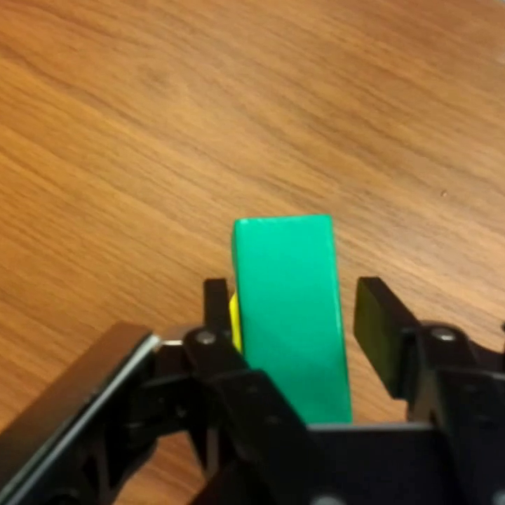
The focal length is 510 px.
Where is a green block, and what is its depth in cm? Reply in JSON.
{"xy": [283, 246], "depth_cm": 15.6}
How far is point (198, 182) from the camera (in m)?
0.242
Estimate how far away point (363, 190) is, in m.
0.241
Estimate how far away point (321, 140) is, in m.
0.245
